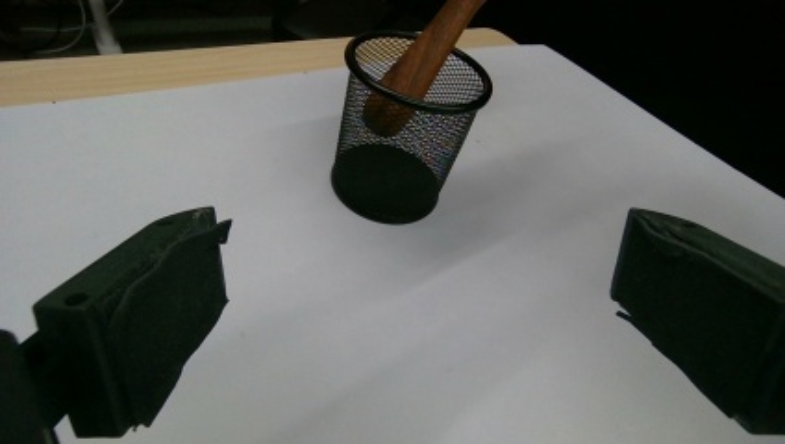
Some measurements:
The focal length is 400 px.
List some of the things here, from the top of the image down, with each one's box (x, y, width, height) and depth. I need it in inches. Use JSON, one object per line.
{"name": "brown wooden handle", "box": [363, 0, 122, 137], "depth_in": 8.9}
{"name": "black mesh pen holder", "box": [331, 31, 161, 193], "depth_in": 10.1}

